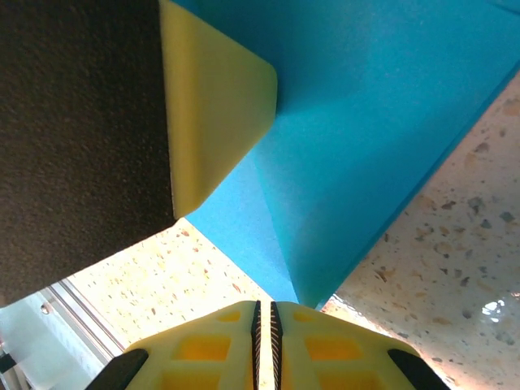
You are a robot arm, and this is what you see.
left or right of the jaws: the paper at x=366, y=122
right
Which way, up or down in the wrist camera picture, should the jaws move so they point straight at the paper at x=366, y=122?
up
